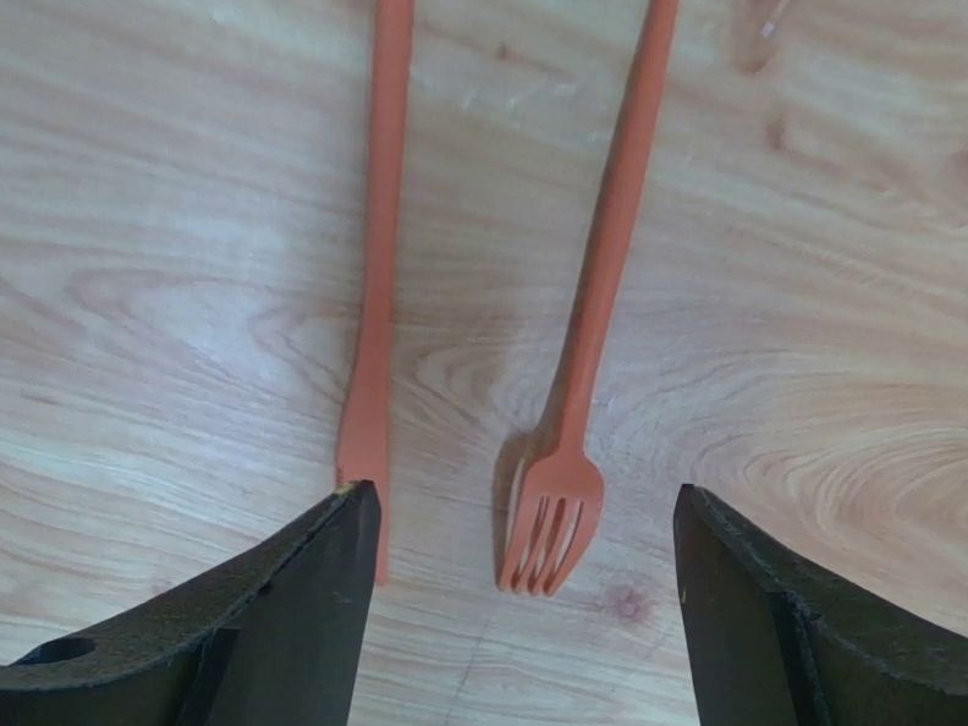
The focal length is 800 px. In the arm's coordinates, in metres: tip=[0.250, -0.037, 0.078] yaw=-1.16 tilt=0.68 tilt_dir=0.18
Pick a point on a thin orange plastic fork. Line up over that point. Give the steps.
Thin orange plastic fork: at (600, 286)
Going straight down, the gripper lands at: (480, 417)
Error right in the picture ≈ 0.032 m
Error up in the picture ≈ 0.036 m
Picture right, in the arm's axes = (cos(yaw), sin(yaw)) = (cos(-1.16), sin(-1.16)) = (0.399, -0.917)
Picture up, in the arm's axes = (-sin(yaw), cos(yaw)) = (0.917, 0.399)
Move = error right × picture right + error up × picture up = 0.032 × (0.399, -0.917) + 0.036 × (0.917, 0.399) = (0.046, -0.015) m
New position = tip + move = (0.250, -0.037) + (0.046, -0.015) = (0.296, -0.052) m
Distance to move = √(0.046² + (-0.015)²) = 0.048 m
Lined up already (within 0.02 m)? 0.048 ≥ 0.02, so no
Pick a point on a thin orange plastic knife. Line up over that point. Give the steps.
Thin orange plastic knife: at (381, 232)
Going straight down, the gripper lands at: (480, 417)
Error right in the picture ≈ -0.025 m
Error up in the picture ≈ 0.049 m
Picture right, in the arm's axes = (cos(yaw), sin(yaw)) = (cos(-1.16), sin(-1.16)) = (0.399, -0.917)
Picture up, in the arm's axes = (-sin(yaw), cos(yaw)) = (0.917, 0.399)
Move = error right × picture right + error up × picture up = -0.025 × (0.399, -0.917) + 0.049 × (0.917, 0.399) = (0.035, 0.042) m
New position = tip + move = (0.250, -0.037) + (0.035, 0.042) = (0.285, 0.005) m
Distance to move = √(0.035² + 0.042²) = 0.055 m
Lined up already (within 0.02 m)? 0.055 ≥ 0.02, so no
